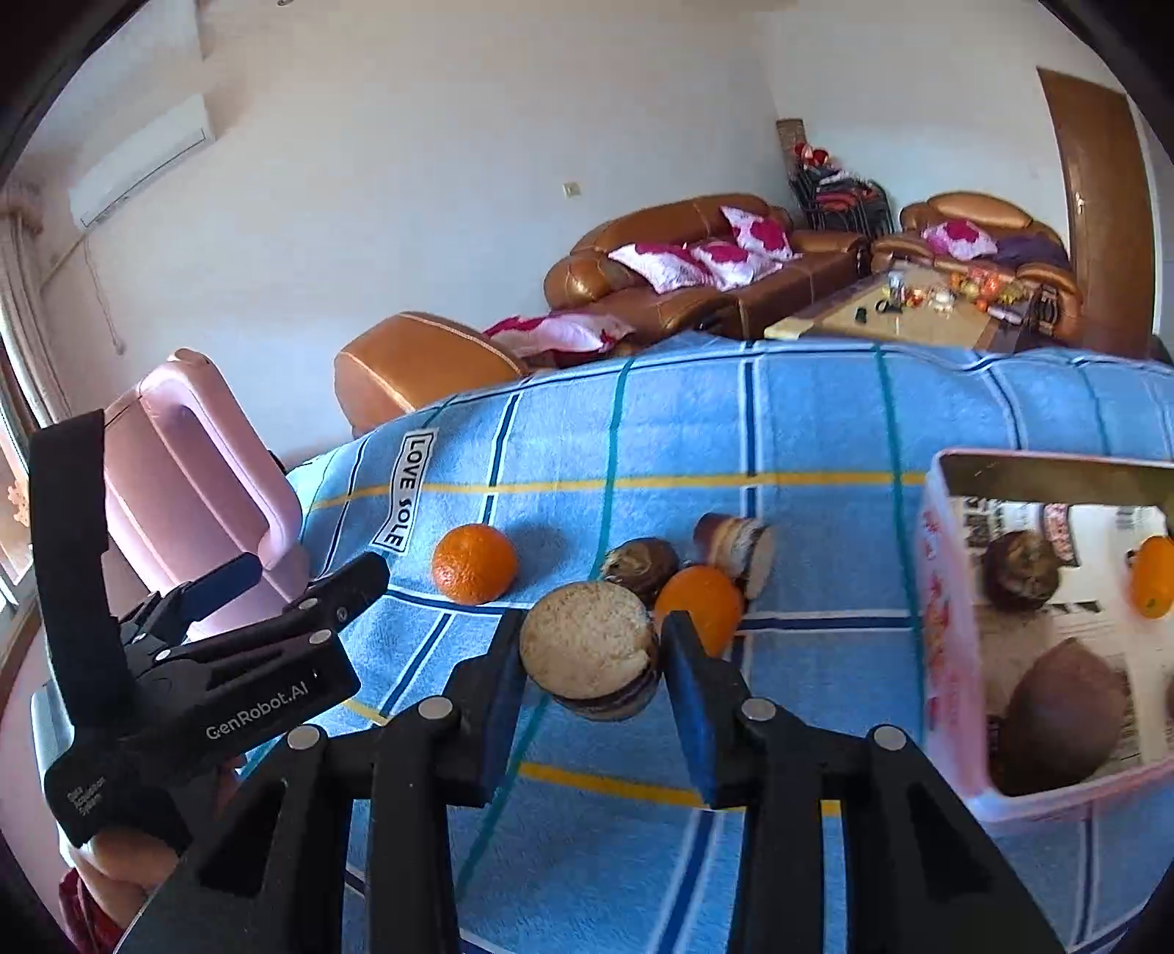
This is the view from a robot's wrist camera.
Question: What's farther from the viewpoint: the pink tin box or the cake roll?
Answer: cake roll

Question: Check whether the width of the round cream-and-chocolate sandwich cake is under 2 inches. Write 1 for yes and 0 for no.
Answer: 1

Question: How far would I have to move to get from the pink tin box at pixel (947, 588) to the chocolate ball at pixel (639, 562) in a straight line? (Unit: inches) Digits only.
Answer: 5

Question: Tell me which of the round cream-and-chocolate sandwich cake and the chocolate ball sits nearer to the lens.
Answer: round cream-and-chocolate sandwich cake

